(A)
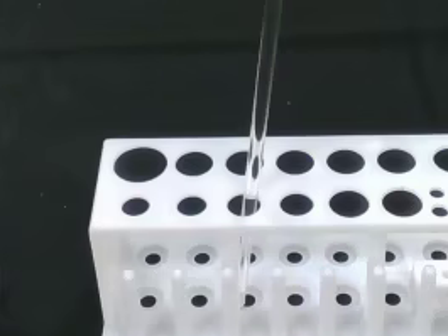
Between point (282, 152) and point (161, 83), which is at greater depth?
point (161, 83)
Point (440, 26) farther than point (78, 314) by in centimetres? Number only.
18.1
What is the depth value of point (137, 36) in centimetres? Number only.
81.3
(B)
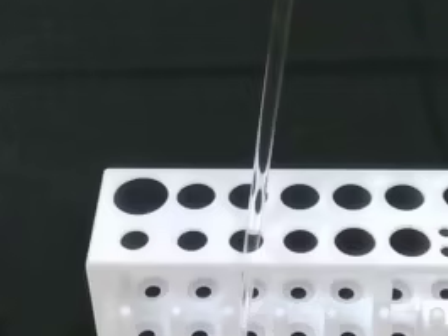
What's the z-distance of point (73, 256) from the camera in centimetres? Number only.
66.0
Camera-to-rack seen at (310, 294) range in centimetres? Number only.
55.0
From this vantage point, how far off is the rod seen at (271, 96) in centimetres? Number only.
48.7
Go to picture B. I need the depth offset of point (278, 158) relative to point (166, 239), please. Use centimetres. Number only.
16.8
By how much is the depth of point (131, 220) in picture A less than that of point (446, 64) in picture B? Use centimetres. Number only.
22.8
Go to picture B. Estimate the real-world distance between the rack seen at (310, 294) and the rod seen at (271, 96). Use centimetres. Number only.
12.1
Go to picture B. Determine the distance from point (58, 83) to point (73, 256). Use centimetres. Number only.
17.5
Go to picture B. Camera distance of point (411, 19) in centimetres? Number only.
82.4
